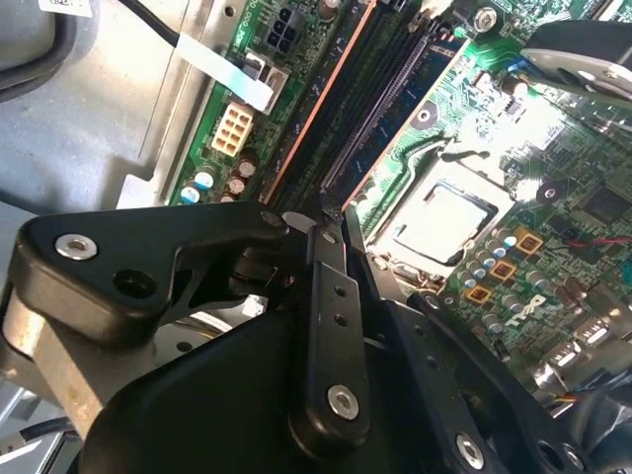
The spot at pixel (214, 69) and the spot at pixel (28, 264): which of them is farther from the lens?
the spot at pixel (214, 69)
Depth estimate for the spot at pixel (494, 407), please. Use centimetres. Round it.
around 9 cm
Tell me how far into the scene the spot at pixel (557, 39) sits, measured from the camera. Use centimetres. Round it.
around 11 cm
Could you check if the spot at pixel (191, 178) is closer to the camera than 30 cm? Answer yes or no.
yes
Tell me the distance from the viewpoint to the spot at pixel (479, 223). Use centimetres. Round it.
around 19 cm
